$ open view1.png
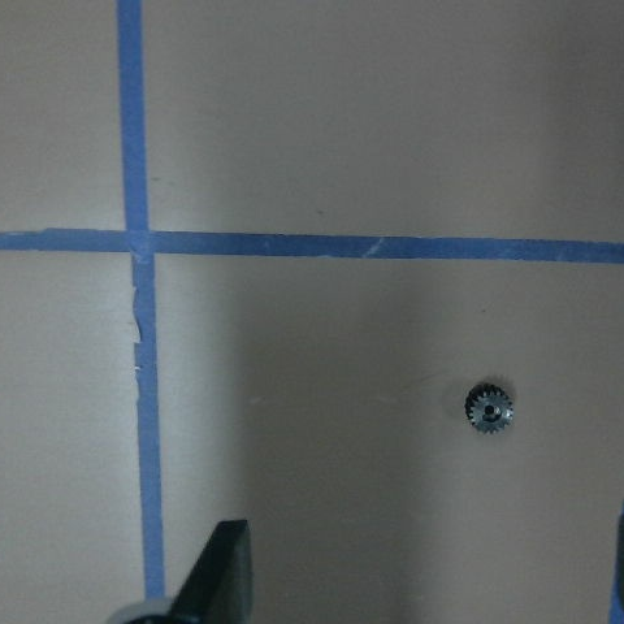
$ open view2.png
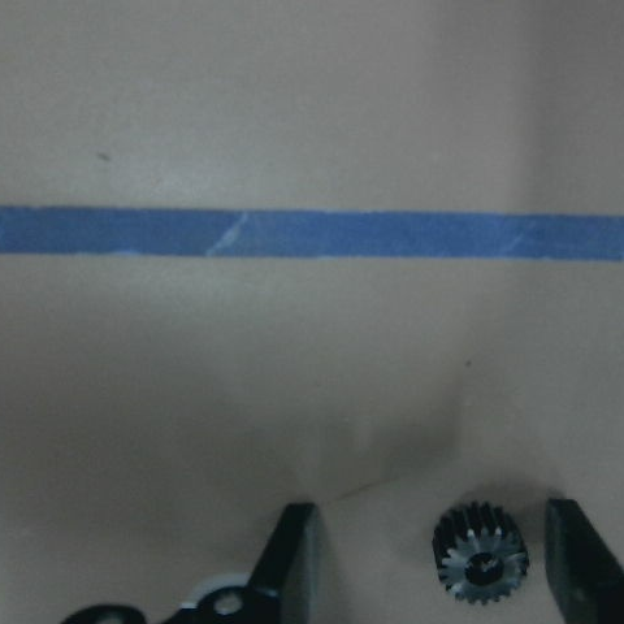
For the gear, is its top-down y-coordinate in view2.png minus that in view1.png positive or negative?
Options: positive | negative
positive
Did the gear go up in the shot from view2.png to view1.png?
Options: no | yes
yes
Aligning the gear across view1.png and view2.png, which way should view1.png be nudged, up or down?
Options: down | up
down
